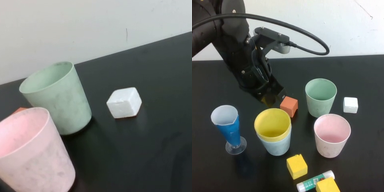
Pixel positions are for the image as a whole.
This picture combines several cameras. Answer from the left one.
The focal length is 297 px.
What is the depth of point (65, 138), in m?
0.412
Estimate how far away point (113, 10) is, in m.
0.591
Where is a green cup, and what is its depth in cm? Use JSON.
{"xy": [60, 96], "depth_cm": 38.3}
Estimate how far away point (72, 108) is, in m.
0.398
